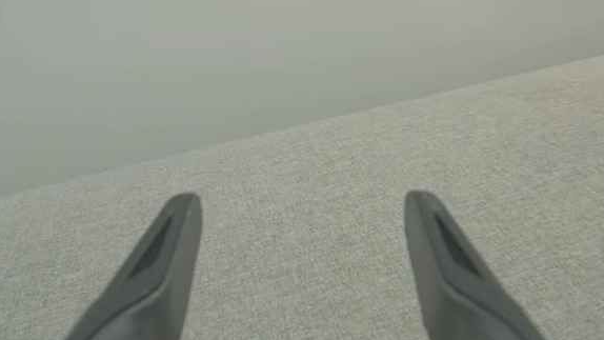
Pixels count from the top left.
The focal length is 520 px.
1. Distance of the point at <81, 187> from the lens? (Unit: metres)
The distance between the lens and the point at <81, 187> is 0.361 metres.
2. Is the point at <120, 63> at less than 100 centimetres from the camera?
yes
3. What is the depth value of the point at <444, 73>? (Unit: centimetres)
The depth of the point at <444, 73> is 64.3 centimetres.
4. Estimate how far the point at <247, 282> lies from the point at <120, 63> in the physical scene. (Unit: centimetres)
The estimated distance from the point at <247, 282> to the point at <120, 63> is 40.0 centimetres.
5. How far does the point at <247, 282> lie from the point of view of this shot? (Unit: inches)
In this image, the depth of the point at <247, 282> is roughly 9.7 inches.
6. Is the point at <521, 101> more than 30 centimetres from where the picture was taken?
yes
